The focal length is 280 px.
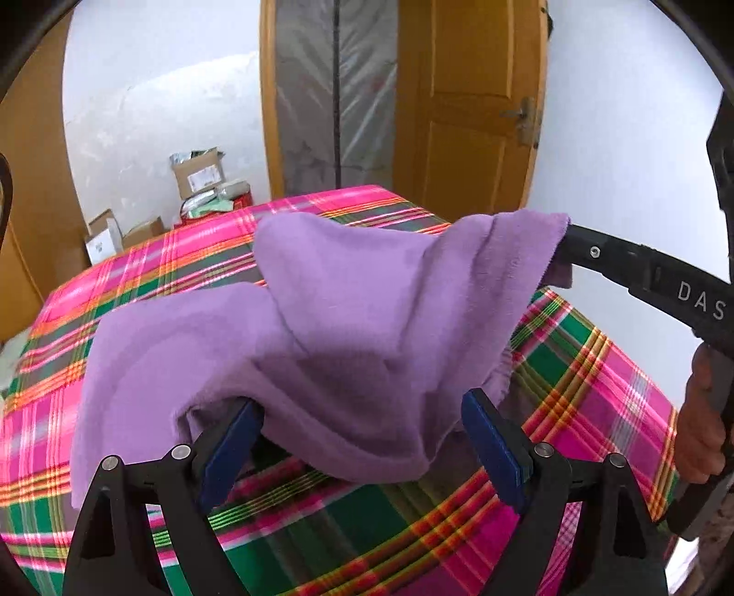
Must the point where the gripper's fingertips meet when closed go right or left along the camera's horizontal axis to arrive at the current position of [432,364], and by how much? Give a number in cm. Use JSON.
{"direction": "right", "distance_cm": 3.9}

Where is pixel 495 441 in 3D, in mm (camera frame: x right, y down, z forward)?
(40, 39, 75)

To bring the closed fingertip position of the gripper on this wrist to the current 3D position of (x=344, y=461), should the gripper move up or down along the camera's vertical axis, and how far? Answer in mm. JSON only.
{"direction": "down", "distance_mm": 48}

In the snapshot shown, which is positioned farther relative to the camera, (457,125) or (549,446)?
(457,125)

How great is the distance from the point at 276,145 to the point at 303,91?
1.474 feet

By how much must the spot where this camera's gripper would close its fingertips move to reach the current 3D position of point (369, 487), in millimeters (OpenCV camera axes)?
(3, 72, 22)

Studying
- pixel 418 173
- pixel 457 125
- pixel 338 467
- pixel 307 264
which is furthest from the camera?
pixel 418 173

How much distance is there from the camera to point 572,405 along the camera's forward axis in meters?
0.186

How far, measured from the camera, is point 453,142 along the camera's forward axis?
1.101 m

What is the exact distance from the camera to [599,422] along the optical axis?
0.170 metres

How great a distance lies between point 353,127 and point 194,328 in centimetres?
166.5

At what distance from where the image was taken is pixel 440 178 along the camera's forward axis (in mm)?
1290

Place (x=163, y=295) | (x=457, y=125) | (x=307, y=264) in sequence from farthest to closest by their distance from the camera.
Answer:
(x=457, y=125) > (x=163, y=295) > (x=307, y=264)

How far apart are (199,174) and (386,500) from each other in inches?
47.69

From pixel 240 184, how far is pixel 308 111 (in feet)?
2.314

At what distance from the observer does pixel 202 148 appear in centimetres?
91.6

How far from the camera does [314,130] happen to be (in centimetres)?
133.7

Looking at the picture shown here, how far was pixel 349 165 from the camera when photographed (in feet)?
5.207

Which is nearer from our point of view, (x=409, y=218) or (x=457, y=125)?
(x=409, y=218)

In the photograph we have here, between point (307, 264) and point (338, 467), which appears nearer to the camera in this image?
point (338, 467)

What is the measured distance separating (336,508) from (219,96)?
1372 mm

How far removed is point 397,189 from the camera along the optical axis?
1764 mm

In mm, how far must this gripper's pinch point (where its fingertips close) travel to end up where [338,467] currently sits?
55

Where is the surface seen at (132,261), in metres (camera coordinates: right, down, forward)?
(-0.406, -0.095, 0.363)

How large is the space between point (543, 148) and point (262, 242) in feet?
3.848

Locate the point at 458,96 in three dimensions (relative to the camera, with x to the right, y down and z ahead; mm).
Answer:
(413, -984, 938)

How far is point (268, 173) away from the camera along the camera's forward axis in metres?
1.142
